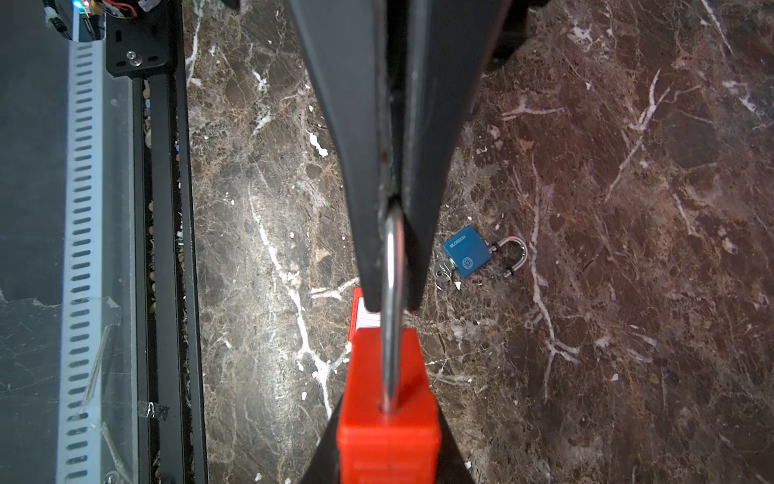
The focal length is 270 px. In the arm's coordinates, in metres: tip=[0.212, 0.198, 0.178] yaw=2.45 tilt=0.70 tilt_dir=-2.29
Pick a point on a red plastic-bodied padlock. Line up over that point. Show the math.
Red plastic-bodied padlock: pixel (387, 426)
Going straight down, the gripper lands at: (380, 405)
Offset right in the picture ≈ 0.000 m
Offset up in the picture ≈ 0.008 m (as if seen from straight overhead; perspective puts the point's pixel below the landing spot)
Picture right, in the arm's axes = (cos(yaw), sin(yaw)) = (cos(2.45), sin(2.45)) = (-0.770, 0.638)
Picture up, in the arm's axes = (-sin(yaw), cos(yaw)) = (-0.638, -0.770)
Move = offset right × picture right + offset up × picture up = 0.000 × (-0.770, 0.638) + 0.008 × (-0.638, -0.770) = (-0.005, -0.006) m
Goal = tip + move = (0.212, 0.198) + (-0.005, -0.006) = (0.207, 0.192) m
Distance to move = √((-0.005)² + (-0.006)²) = 0.008 m
Lined up before the move (within 0.02 m)? 0.008 < 0.02, so yes
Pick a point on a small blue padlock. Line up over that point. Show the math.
Small blue padlock: pixel (466, 251)
Going straight down, the gripper lands at: (380, 405)
Offset right in the picture ≈ 0.086 m
Offset up in the picture ≈ 0.084 m
Picture right, in the arm's axes = (cos(yaw), sin(yaw)) = (cos(2.45), sin(2.45)) = (-0.770, 0.638)
Picture up, in the arm's axes = (-sin(yaw), cos(yaw)) = (-0.638, -0.770)
Move = offset right × picture right + offset up × picture up = 0.086 × (-0.770, 0.638) + 0.084 × (-0.638, -0.770) = (-0.120, -0.010) m
Goal = tip + move = (0.212, 0.198) + (-0.120, -0.010) = (0.092, 0.188) m
Distance to move = √((-0.120)² + (-0.010)²) = 0.120 m
Lined up before the move (within 0.02 m)? 0.120 ≥ 0.02, so no
